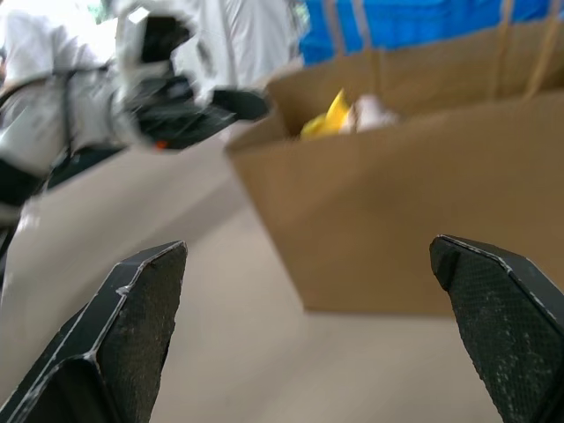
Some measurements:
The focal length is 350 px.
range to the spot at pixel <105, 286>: 0.069 metres
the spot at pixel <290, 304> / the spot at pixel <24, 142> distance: 0.270 metres
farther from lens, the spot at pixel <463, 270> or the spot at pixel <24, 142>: the spot at pixel <24, 142>
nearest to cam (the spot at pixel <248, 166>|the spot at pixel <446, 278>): the spot at pixel <446, 278>
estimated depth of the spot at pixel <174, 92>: 0.294 metres
